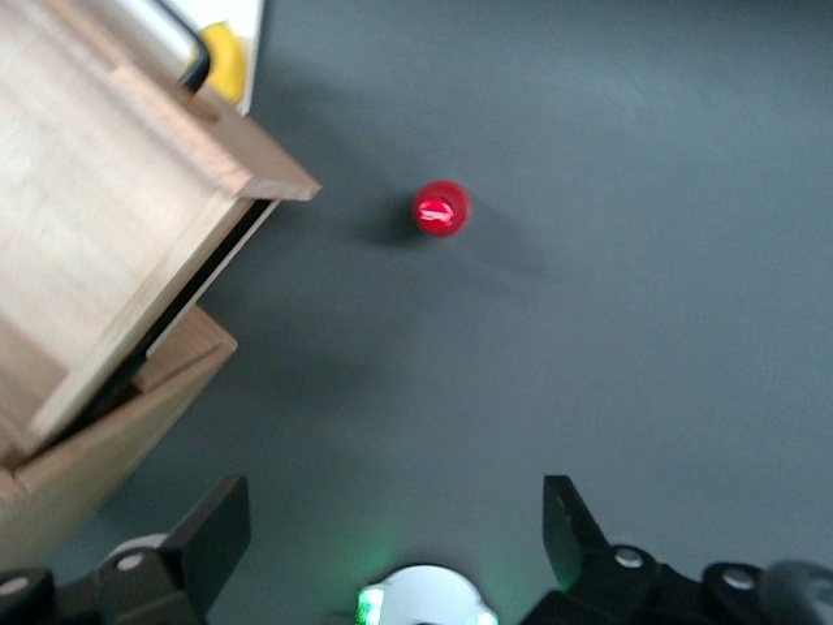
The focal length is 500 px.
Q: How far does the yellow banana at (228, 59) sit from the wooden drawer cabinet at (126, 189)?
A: Roughly 24.8 centimeters
